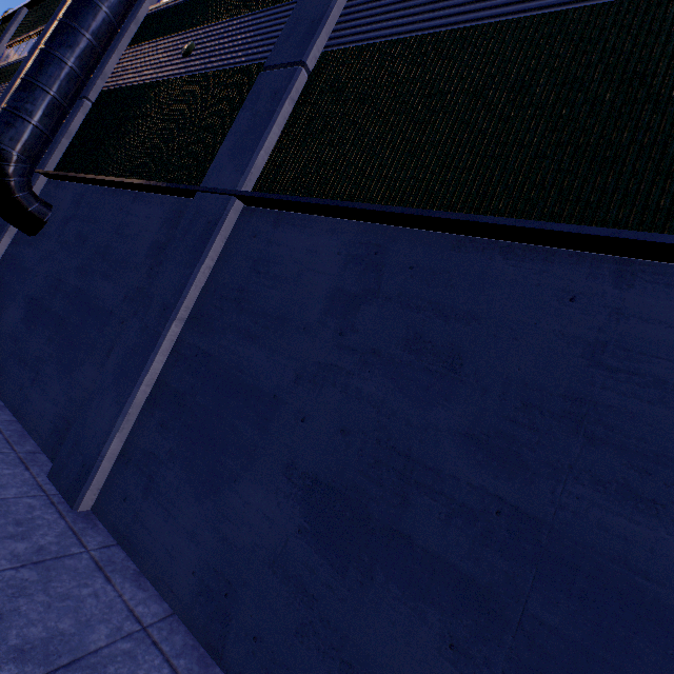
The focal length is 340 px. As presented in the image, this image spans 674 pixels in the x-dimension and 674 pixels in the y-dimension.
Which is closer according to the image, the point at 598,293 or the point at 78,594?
the point at 598,293

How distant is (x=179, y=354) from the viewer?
487 cm

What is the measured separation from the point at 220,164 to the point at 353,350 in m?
4.07

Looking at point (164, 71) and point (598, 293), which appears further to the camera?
point (164, 71)

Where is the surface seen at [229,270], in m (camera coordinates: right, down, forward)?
(-1.59, -0.99, 4.97)

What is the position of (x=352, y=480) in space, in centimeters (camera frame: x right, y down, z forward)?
(15, 139, 327)

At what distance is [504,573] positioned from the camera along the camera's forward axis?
2568 mm

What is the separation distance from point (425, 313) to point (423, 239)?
2.90ft

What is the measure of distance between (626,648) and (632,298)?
97.1 inches

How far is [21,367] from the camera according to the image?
6.72 metres

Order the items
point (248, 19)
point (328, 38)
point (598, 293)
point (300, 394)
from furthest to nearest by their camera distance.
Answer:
1. point (248, 19)
2. point (328, 38)
3. point (300, 394)
4. point (598, 293)

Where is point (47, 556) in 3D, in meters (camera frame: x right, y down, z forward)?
(-3.13, 2.38, 3.65)

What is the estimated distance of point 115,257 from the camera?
6.48 m

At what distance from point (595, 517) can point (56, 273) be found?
32.0ft

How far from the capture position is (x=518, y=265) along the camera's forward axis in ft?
10.6

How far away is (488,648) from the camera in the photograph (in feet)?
8.13

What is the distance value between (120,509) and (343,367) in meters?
3.59

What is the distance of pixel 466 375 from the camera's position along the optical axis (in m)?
3.12

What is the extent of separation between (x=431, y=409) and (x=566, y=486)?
114cm

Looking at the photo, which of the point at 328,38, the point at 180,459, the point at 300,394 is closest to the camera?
the point at 300,394

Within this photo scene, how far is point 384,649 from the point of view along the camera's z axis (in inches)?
108

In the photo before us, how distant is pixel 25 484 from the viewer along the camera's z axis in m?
4.60
